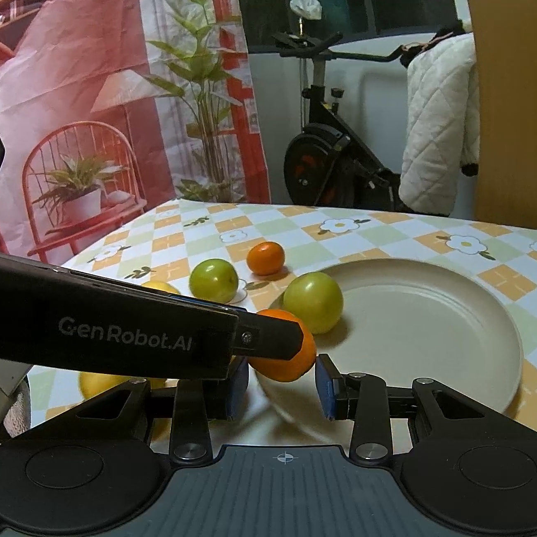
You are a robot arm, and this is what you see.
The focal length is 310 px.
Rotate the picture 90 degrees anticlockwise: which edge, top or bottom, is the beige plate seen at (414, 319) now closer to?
top
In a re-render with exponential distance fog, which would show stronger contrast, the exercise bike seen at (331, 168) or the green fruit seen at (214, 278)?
the green fruit
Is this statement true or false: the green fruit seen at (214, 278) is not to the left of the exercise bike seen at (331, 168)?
false
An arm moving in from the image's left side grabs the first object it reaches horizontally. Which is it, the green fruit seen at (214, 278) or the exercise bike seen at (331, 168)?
the green fruit
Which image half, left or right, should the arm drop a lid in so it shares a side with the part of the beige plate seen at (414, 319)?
right
